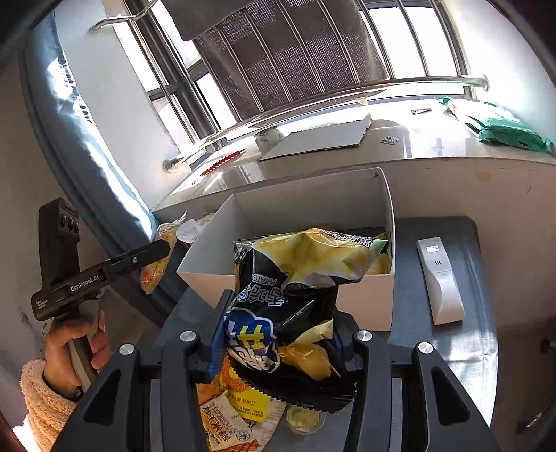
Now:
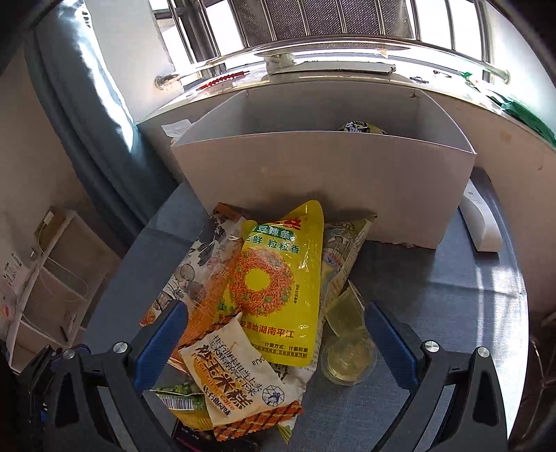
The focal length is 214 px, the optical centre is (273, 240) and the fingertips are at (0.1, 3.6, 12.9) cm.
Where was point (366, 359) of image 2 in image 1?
[315, 418]
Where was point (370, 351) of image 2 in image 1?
[318, 414]
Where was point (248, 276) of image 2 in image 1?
[231, 369]
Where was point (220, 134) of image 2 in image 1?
[216, 245]
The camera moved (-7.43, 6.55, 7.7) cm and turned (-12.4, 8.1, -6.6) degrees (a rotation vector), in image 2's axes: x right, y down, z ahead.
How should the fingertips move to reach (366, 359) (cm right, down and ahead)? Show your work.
In image 1: (315, 418)
Lens distortion: too large to triangulate
Estimated depth ≈ 13.8 cm
Right of the camera ≈ 7.3 cm
Down from the camera ≈ 9.4 cm
Offset = (right, down, depth) - fingertips = (7.3, 9.4, 13.8) - (0.1, 3.6, 12.9) = (7.2, 5.8, 0.9) cm
Between the fingers? no
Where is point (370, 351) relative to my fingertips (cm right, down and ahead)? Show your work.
In image 1: (318, 414)
Lens distortion: too large to triangulate
Estimated depth ≈ 14.1 cm
Right of the camera ≈ 7.7 cm
Down from the camera ≈ 8.8 cm
Offset = (right, down, depth) - fingertips = (7.7, 8.8, 14.1) - (0.1, 3.6, 12.9) = (7.6, 5.2, 1.2) cm
Between the fingers? no
